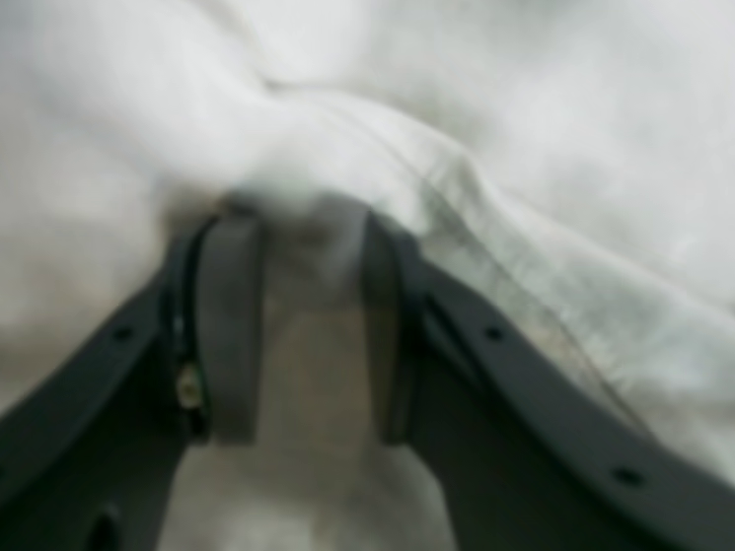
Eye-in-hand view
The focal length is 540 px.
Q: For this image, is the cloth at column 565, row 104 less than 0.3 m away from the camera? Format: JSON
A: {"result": true}
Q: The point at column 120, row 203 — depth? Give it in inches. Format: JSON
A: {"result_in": 4.2}
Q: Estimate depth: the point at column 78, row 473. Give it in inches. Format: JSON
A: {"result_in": 2.3}
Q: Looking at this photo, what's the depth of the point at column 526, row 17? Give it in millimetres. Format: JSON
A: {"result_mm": 128}
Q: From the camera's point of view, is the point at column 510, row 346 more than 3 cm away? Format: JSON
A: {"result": true}
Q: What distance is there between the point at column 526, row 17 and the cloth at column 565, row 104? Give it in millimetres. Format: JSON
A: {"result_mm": 22}
